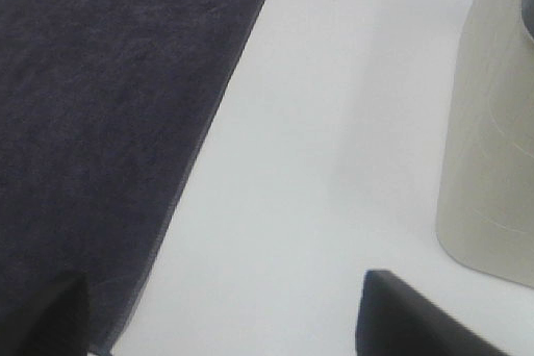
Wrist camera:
What's the approach distance from the fingertips to the beige bin @ <497, 203> (inches)? Number only.
Answer: 7.8
What's the approach distance from the fingertips to the dark charcoal-grey towel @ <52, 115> (inches)? Number only.
Answer: 14.5
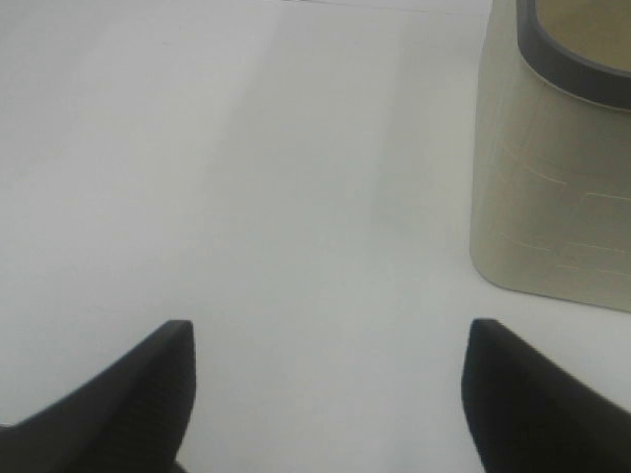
What's the approach distance from the fingertips to the beige bin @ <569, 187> (inches)? Number only.
Answer: 7.5
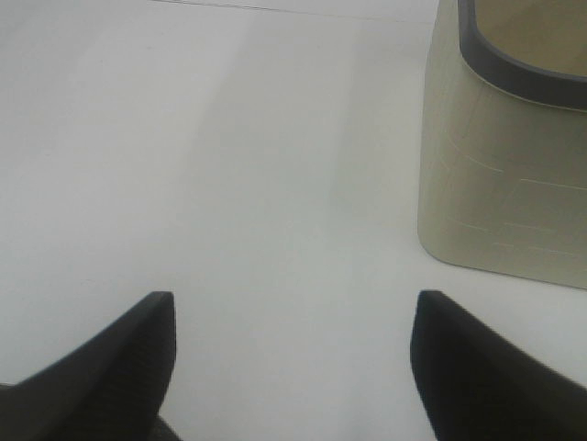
What's the approach distance from the fingertips to the beige bin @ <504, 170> (inches)? Number only.
Answer: 7.5
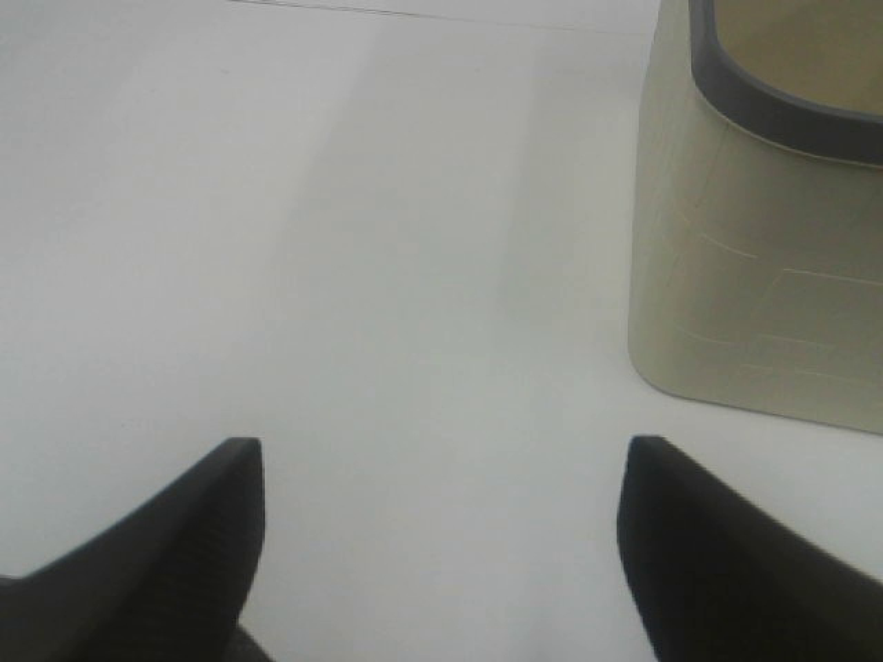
What's the approach distance from the fingertips to the beige bin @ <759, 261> (inches)? Number only.
Answer: 7.5
